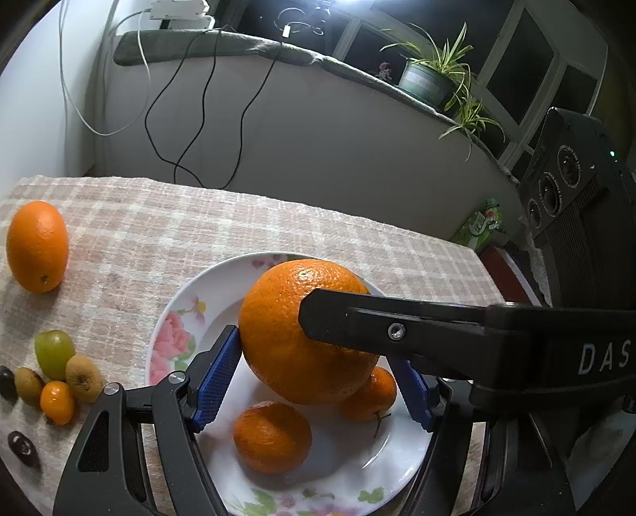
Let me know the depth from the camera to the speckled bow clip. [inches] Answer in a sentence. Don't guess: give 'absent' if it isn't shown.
absent

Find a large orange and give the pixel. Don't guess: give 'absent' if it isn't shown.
column 278, row 337

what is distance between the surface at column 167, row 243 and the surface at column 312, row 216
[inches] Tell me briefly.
Straight line: 6.4 inches.

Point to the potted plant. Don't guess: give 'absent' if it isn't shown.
column 429, row 76

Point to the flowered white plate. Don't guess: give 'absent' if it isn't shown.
column 171, row 318

